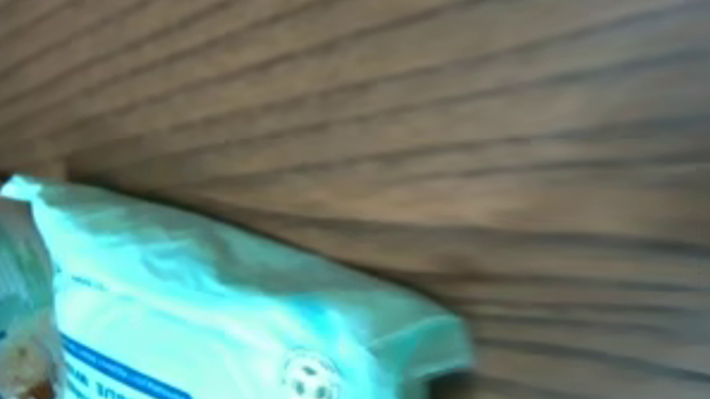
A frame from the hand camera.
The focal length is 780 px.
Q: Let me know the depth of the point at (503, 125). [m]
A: I'd estimate 0.13 meters.
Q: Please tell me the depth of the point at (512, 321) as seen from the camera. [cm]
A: Roughly 14 centimeters from the viewpoint.
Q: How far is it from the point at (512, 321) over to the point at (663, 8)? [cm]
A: They're about 6 centimeters apart.
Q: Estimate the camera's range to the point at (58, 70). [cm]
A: Around 20 centimeters.
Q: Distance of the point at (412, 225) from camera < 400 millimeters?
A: yes
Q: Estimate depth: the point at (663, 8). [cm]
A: Its depth is about 11 centimeters.
